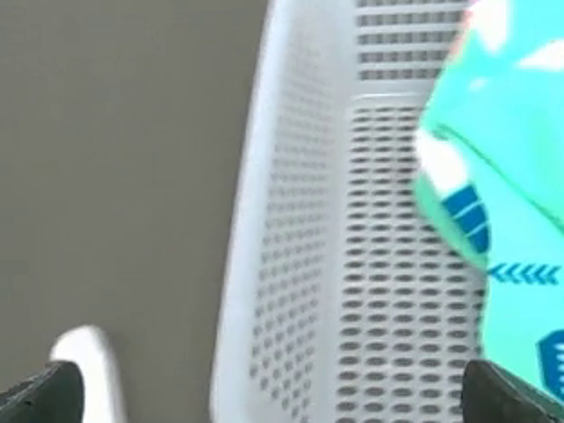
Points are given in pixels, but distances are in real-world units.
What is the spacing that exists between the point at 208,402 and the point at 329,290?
0.10m

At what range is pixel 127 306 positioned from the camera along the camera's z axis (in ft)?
1.52

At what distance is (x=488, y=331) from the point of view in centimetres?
39.6

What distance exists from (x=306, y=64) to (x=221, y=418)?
25.1cm

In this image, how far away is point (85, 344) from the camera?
1.392 feet

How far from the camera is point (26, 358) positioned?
0.45 meters

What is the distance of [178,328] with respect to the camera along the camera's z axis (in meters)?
0.45

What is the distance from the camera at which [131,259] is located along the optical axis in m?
0.48

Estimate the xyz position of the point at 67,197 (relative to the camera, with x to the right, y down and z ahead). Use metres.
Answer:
(-0.157, -0.009, 0.524)

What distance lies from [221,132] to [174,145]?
1.44 inches

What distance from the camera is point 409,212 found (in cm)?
47.0

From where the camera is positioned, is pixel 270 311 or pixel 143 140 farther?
pixel 143 140

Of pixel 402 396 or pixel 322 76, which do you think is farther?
pixel 322 76

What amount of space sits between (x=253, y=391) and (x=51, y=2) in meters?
0.48

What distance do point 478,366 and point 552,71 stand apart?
1.078 feet

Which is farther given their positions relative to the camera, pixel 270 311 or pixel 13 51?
pixel 13 51

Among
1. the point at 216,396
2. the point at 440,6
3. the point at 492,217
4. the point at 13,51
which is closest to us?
the point at 216,396

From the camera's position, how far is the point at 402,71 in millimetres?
521

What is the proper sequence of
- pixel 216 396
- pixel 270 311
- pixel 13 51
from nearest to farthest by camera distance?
pixel 216 396, pixel 270 311, pixel 13 51

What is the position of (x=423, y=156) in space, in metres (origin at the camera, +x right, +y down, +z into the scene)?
(0.087, -0.033, 0.437)

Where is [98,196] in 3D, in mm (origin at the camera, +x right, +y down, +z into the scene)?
(-134, -10, 521)

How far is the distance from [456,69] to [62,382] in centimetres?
37.7

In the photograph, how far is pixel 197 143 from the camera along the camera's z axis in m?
0.54
